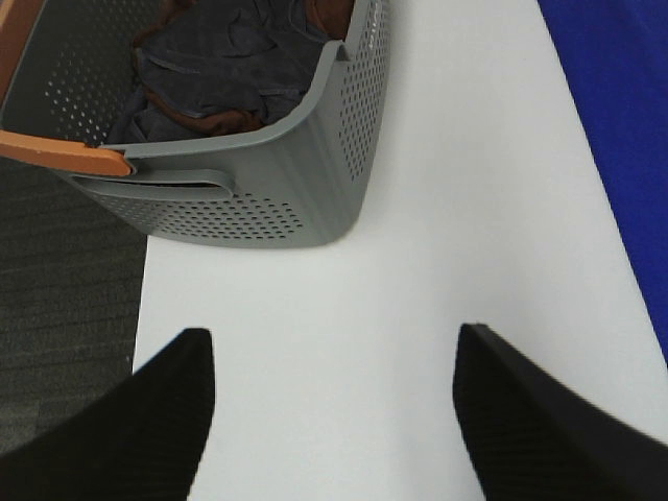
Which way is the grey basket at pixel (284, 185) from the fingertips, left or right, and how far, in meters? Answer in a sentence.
That's 0.029 m to the left.
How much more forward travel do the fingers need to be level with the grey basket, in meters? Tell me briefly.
0.235 m in the pointing direction.
